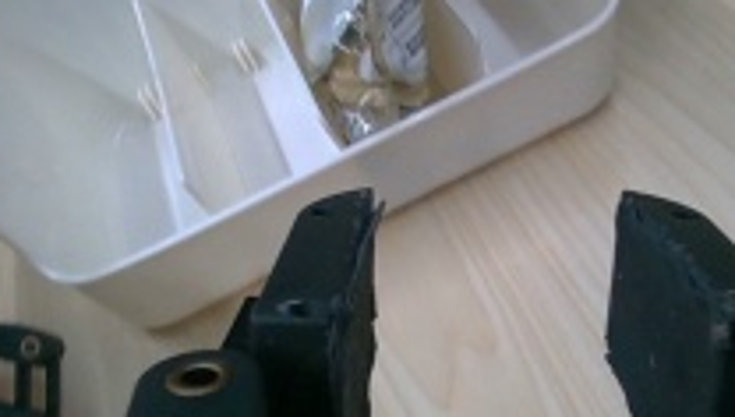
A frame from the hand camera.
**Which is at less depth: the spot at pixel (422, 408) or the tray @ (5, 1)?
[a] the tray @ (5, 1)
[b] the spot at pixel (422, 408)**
b

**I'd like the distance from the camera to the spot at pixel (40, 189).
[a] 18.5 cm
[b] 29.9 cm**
b

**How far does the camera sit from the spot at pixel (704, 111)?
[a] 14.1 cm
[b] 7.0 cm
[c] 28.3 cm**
c

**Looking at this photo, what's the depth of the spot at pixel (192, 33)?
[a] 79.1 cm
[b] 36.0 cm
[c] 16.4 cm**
b

